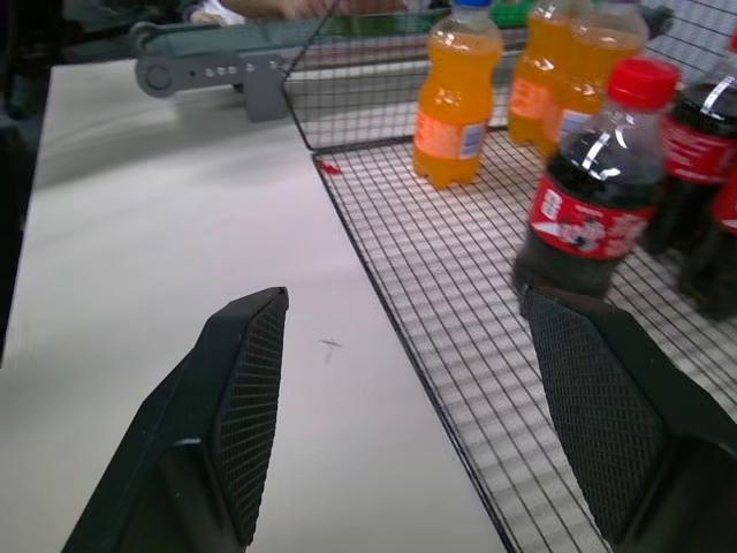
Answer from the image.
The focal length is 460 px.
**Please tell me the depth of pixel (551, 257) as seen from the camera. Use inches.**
10.2 inches

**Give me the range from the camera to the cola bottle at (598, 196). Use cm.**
22.9 centimeters

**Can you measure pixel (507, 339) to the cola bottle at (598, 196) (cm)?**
10.4 centimeters

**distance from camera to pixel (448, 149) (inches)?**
14.8 inches

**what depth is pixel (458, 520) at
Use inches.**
8.2 inches

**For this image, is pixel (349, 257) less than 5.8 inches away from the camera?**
nope

